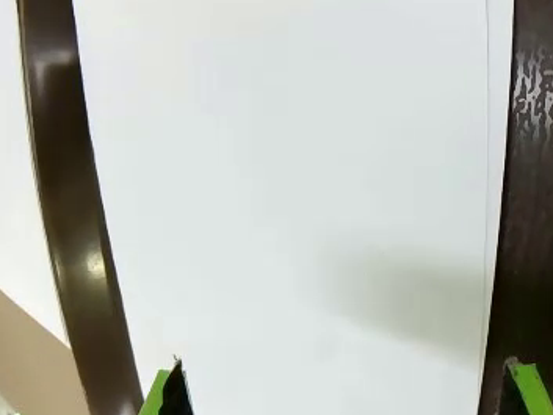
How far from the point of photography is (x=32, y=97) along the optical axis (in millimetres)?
281

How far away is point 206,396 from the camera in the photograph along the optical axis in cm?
28.4

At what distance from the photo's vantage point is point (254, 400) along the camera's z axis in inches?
10.02

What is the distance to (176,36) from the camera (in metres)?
0.220

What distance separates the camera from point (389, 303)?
7.24 inches

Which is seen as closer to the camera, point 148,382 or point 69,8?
point 69,8

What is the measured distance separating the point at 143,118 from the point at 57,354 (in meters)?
0.290

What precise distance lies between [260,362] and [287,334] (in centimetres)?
2.7

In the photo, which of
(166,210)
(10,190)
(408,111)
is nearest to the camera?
(408,111)

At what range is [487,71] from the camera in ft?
0.457

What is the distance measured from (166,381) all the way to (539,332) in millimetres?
104

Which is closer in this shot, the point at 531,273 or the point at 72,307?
the point at 531,273

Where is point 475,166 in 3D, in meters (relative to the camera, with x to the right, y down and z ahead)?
(0.055, -0.011, 0.150)

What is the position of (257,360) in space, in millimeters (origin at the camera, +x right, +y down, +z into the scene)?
(-9, 67, 243)

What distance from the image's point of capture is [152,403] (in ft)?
0.411

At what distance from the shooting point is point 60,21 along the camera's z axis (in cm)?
27.0

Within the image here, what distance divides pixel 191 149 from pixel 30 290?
0.293 metres

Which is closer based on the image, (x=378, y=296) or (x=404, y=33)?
(x=404, y=33)

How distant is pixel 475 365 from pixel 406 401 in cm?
3.5

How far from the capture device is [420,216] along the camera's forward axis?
167mm

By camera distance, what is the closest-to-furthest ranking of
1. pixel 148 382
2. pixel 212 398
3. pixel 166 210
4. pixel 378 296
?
1. pixel 378 296
2. pixel 166 210
3. pixel 212 398
4. pixel 148 382

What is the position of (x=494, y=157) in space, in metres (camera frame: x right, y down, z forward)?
(0.059, -0.014, 0.145)

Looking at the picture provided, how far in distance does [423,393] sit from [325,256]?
0.060m
